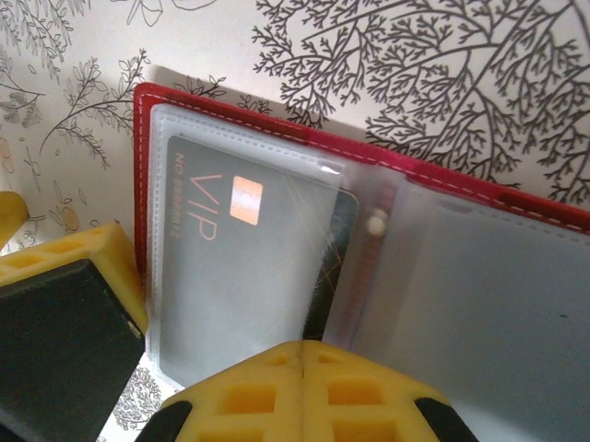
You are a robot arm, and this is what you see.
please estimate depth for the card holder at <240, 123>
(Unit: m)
0.095 meters.

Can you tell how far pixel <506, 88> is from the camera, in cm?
It's roughly 6.5 centimeters from the lens.

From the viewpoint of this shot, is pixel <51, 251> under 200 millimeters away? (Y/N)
Y

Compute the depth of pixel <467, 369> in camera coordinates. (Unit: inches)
Roughly 3.2 inches from the viewpoint.

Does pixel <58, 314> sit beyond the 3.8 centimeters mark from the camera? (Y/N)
Y

